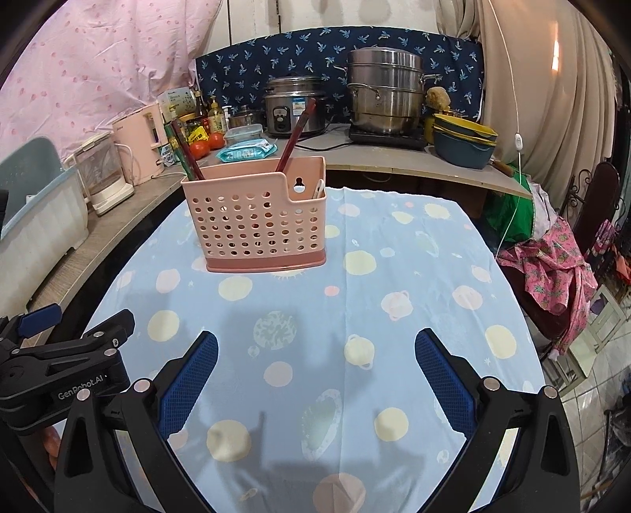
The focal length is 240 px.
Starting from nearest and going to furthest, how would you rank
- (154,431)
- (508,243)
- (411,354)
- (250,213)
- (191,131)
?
(154,431), (411,354), (250,213), (508,243), (191,131)

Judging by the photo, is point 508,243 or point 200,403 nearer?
point 200,403

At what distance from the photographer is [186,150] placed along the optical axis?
0.27 m

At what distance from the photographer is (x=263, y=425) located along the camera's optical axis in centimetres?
19.3

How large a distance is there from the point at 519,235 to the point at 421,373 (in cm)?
82.5

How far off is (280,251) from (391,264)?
16.2 cm

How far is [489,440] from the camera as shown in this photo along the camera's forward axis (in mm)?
40

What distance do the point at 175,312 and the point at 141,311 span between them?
0.07m

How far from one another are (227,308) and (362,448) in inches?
8.97

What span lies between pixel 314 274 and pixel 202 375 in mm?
259

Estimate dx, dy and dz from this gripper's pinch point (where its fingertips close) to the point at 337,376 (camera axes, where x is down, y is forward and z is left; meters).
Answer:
(0.076, 0.102, -0.020)

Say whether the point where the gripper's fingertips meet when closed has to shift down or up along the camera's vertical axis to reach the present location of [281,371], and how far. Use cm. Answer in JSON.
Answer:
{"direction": "down", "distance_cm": 7.4}

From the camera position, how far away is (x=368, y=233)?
1.351ft

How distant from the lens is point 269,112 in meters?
0.81

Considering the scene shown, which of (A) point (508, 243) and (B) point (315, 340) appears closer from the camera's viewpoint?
(B) point (315, 340)

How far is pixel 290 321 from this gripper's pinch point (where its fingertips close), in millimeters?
161

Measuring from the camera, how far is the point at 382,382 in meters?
0.22

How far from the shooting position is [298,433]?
0.619 feet

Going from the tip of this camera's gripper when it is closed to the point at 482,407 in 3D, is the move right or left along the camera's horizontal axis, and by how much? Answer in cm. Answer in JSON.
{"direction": "right", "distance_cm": 5.3}

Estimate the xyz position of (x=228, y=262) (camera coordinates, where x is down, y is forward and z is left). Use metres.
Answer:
(-0.004, 0.340, 0.129)

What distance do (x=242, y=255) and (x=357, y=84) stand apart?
705mm

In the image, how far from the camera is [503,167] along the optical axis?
2.111 feet

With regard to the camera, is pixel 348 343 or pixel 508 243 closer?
pixel 348 343

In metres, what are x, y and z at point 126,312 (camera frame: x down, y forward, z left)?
(0.032, 0.128, 0.131)

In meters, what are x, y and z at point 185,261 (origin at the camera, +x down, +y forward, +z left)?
(-0.007, 0.365, 0.218)

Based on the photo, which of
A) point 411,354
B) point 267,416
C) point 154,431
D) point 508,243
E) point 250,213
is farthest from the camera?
point 508,243

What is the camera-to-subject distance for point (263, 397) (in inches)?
8.46
